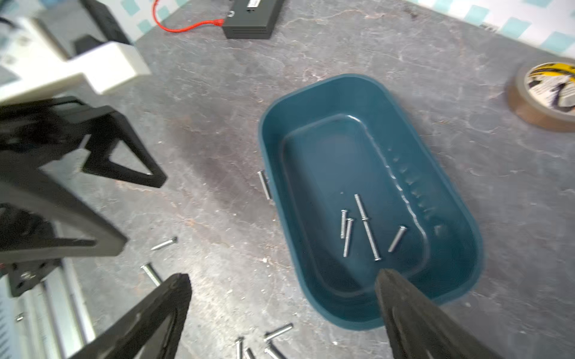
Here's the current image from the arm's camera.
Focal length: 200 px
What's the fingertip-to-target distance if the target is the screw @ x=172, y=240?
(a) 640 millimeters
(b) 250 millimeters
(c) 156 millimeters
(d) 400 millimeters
(b)
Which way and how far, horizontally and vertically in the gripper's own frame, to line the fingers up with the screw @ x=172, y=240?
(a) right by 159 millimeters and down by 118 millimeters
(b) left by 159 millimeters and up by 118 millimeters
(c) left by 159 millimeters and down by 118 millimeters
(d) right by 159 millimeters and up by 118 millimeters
(c)
